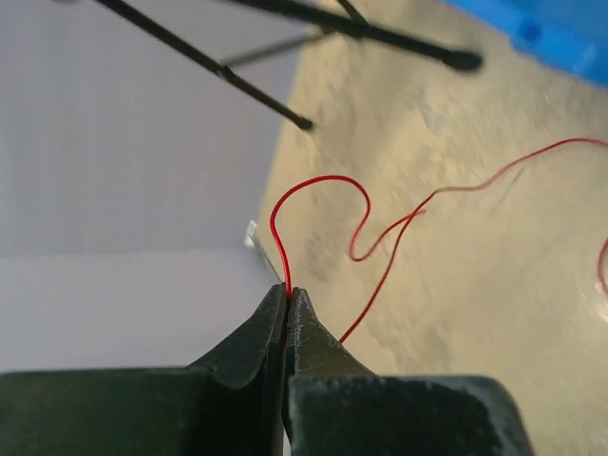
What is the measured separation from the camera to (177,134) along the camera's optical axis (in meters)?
0.573

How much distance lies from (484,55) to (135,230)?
58.4cm

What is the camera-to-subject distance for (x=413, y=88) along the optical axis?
360mm

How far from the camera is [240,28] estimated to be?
515mm

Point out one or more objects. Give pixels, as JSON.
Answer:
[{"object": "red wire", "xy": [318, 179]}]

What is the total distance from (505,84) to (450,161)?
0.239ft

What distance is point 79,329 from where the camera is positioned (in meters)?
0.516

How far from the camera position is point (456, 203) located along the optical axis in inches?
12.73

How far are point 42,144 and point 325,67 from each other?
0.403 metres

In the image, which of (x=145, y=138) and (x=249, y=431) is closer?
(x=249, y=431)

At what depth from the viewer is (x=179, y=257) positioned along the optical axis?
688 mm

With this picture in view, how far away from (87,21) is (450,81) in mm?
431

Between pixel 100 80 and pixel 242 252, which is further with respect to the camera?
pixel 242 252

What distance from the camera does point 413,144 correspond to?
1.190 ft

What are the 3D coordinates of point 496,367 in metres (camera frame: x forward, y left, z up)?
(0.298, -0.151, -0.110)

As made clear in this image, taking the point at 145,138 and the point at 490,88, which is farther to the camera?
the point at 145,138

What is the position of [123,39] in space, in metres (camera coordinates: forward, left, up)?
(0.470, 0.239, 0.246)

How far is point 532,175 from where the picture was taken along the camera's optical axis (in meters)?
0.267
